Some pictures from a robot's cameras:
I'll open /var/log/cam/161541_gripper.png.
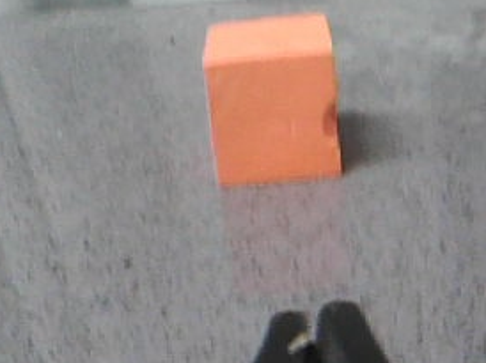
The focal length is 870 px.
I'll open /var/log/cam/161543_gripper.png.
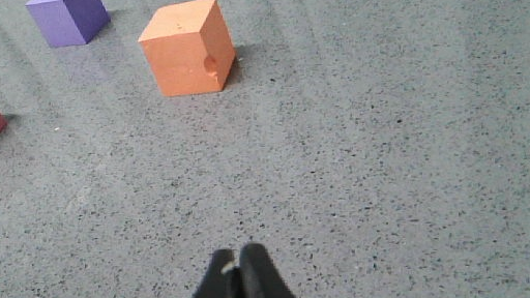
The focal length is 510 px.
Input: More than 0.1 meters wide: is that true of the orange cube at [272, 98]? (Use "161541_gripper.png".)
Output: No
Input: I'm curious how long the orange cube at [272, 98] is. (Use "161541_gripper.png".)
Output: About 0.083 meters
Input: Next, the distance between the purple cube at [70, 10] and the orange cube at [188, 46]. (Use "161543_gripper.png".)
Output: About 0.235 meters
